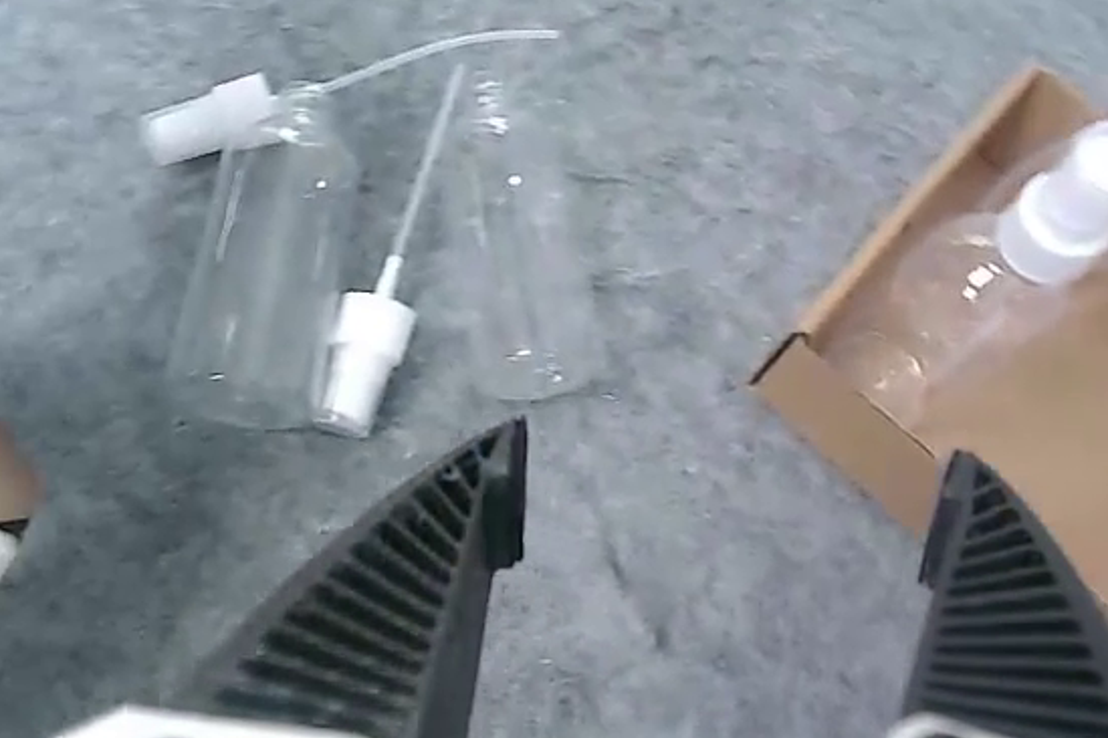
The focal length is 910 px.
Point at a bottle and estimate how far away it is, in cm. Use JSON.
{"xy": [251, 345], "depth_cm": 27.7}
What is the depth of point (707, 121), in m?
0.362
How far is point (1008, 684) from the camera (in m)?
0.084
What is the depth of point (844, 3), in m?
0.404
